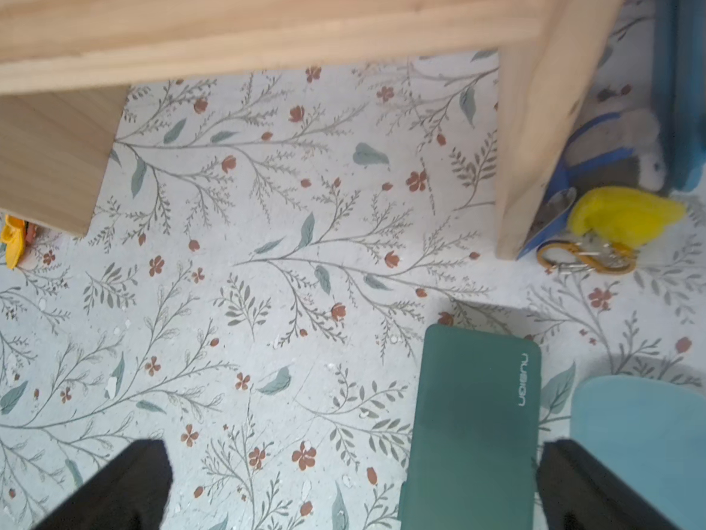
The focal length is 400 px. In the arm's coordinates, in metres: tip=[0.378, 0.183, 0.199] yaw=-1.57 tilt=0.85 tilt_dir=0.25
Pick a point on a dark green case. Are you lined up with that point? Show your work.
Dark green case: at (468, 455)
Going straight down, the gripper lands at: (426, 423)
Offset right in the image ≈ 0.022 m
Offset up in the image ≈ -0.016 m
Image right, in the arm's axes = (cos(yaw), sin(yaw)) = (cos(-1.57), sin(-1.57)) = (0.001, -1.000)
Image up, in the arm's axes = (-sin(yaw), cos(yaw)) = (1.000, 0.001)
Move = offset right × image right + offset up × image up = 0.022 × (0.001, -1.000) + (-0.016) × (1.000, 0.001) = (-0.016, -0.022) m
New position = tip + move = (0.378, 0.183) + (-0.016, -0.022) = (0.362, 0.161) m
Distance to move = √((-0.016)² + (-0.022)²) = 0.027 m
Lined up (within 0.02 m)? 0.027 ≥ 0.02, so no
